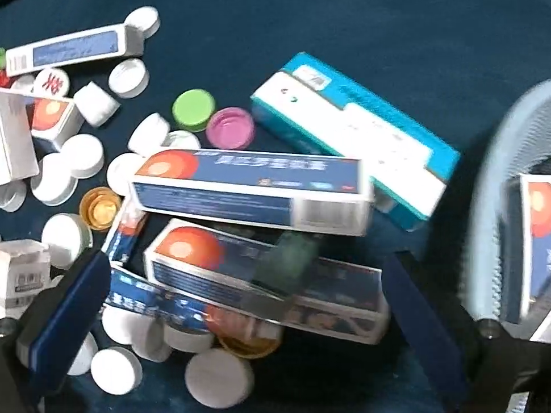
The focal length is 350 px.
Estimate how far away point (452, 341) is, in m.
0.064
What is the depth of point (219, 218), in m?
0.178
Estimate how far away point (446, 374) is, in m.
0.063
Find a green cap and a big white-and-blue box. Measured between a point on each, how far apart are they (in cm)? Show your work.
Green cap: pixel (194, 107), depth ≈ 23.7 cm
Big white-and-blue box: pixel (308, 104), depth ≈ 20.3 cm
Difference across the image ≈ 7.2 cm
Depth difference = 23.7 − 20.3 = 3.4 cm
Total distance = √(difference across the image² + depth difference²) = √(7.2² + 3.4²) = 8.0 cm
